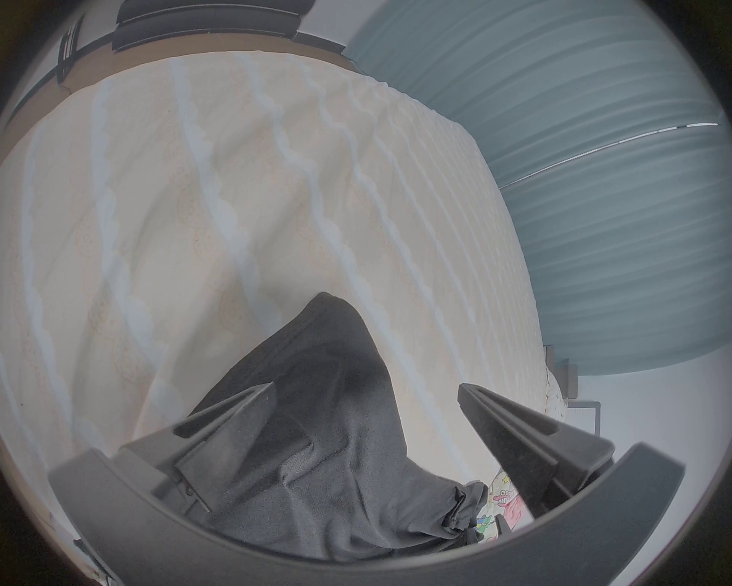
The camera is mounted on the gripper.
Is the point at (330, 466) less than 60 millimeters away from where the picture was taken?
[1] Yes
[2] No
2
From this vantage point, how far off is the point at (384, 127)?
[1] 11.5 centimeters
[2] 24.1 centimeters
2
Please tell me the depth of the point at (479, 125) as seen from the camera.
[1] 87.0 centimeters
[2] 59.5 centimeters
1
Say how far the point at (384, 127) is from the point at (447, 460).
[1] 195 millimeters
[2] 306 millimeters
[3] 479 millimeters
3
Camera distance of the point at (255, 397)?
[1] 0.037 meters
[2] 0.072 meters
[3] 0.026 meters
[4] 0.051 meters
2
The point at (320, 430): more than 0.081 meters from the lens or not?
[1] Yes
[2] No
1
